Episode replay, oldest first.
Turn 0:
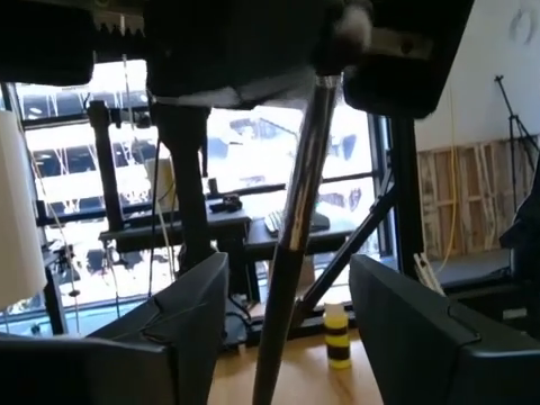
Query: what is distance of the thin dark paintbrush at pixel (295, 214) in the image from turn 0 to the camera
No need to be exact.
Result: approx. 0.1 meters
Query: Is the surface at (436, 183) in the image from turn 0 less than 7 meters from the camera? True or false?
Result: true
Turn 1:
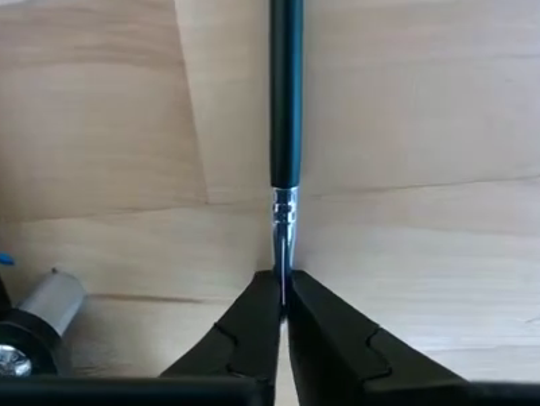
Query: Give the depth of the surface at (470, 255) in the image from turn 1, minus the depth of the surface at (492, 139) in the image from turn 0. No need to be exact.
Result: -3.1 meters
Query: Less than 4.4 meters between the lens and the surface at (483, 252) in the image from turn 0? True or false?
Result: true
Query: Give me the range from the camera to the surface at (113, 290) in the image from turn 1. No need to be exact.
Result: approx. 0.1 meters
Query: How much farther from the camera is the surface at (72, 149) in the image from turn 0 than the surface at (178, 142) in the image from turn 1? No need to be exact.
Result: 3.1 meters
